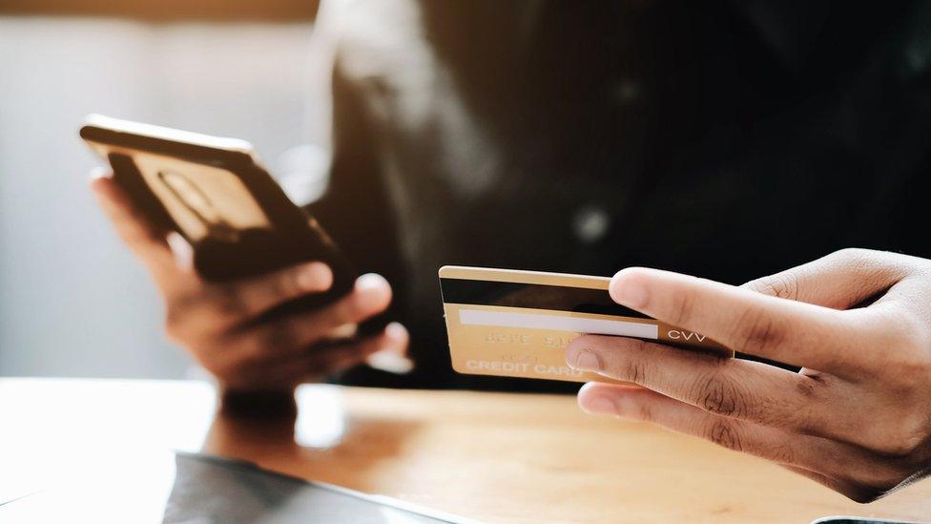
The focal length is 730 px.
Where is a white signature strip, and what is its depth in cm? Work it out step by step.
Position in the image: (560, 324)
Opposite edges: (459, 316), (657, 331)
Span in the image = √((657 - 459)² + (331 - 316)²) = 199 px
True span ≈ 5.7 cm
Depth = focal length × true span / span in the image = 730 × 5.7 / 199 = 20.9 cm
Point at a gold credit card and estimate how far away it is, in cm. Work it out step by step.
Position in the image: (540, 323)
Opposite edges: (445, 314), (732, 351)
Span in the image = √((732 - 445)² + (351 - 314)²) = 289 px
True span ≈ 8.3 cm
Depth = focal length × true span / span in the image = 730 × 8.3 / 289 = 21.0 cm
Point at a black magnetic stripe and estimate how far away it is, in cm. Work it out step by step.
Position in the image: (531, 296)
Opposite edges: (440, 286), (644, 315)
Span in the image = √((644 - 440)² + (315 - 286)²) = 206 px
True span ≈ 5.8 cm
Depth = focal length × true span / span in the image = 730 × 5.8 / 206 = 20.6 cm
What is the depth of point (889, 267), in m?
0.21
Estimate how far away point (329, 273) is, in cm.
30.0
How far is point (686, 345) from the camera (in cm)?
20.9
